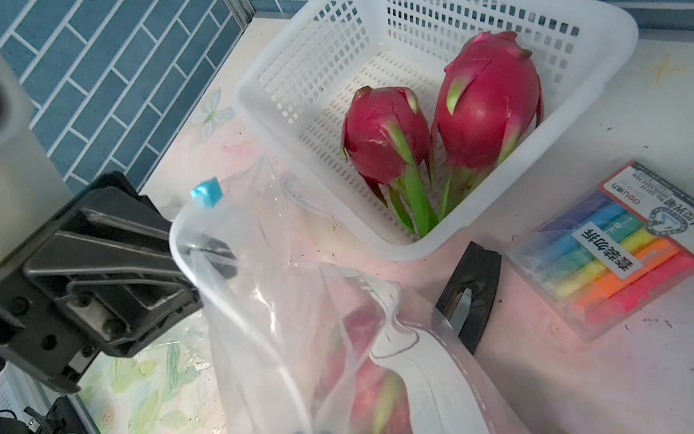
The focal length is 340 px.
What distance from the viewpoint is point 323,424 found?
8.3 centimetres

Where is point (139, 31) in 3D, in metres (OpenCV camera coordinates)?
(-0.371, -0.306, 0.596)

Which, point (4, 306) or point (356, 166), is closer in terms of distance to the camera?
point (4, 306)

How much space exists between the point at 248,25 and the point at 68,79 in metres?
0.355

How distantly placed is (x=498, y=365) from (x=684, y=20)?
392 mm

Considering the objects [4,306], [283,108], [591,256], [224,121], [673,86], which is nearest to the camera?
[4,306]

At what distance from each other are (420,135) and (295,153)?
13.2 cm

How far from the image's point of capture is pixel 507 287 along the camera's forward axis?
0.353m

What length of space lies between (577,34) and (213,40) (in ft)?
2.058

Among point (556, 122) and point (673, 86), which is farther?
point (673, 86)

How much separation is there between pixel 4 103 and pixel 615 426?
16.57 inches

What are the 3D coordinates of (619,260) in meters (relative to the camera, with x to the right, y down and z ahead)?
(0.230, 0.037, 0.325)

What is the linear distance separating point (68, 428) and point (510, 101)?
66.7cm

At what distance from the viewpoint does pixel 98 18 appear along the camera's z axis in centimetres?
54.1

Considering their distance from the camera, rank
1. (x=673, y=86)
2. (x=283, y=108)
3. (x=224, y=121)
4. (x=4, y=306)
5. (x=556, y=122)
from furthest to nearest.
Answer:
1. (x=224, y=121)
2. (x=283, y=108)
3. (x=673, y=86)
4. (x=556, y=122)
5. (x=4, y=306)

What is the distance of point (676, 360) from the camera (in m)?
0.293

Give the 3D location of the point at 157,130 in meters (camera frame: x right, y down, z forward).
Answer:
(-0.386, -0.163, 0.668)

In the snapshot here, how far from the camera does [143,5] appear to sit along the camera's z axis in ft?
1.941

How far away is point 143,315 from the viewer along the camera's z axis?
0.510 ft

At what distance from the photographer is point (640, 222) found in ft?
1.091

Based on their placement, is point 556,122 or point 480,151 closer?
point 556,122

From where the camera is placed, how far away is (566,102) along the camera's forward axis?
30.4cm

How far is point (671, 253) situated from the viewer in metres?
0.315
